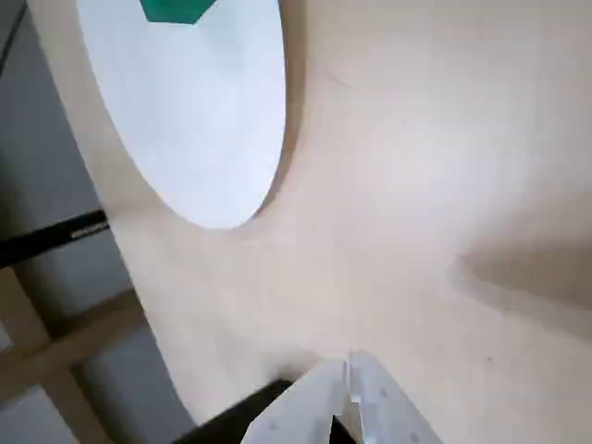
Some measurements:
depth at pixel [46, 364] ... 65.2 cm
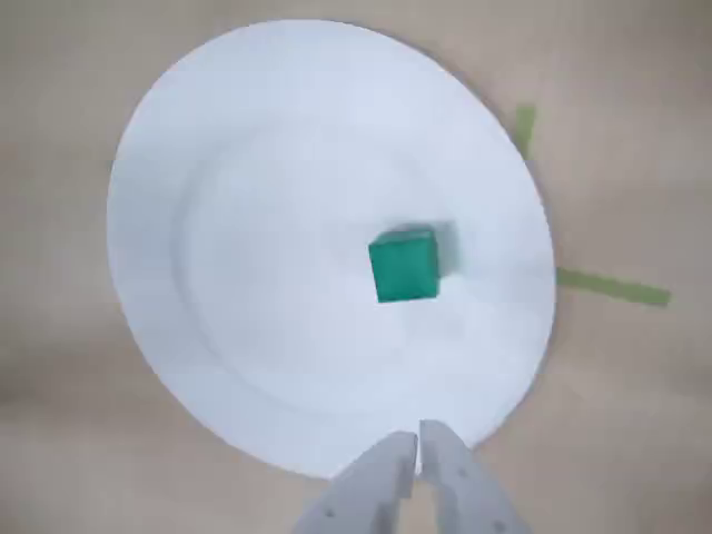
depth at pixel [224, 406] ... 22.3 cm
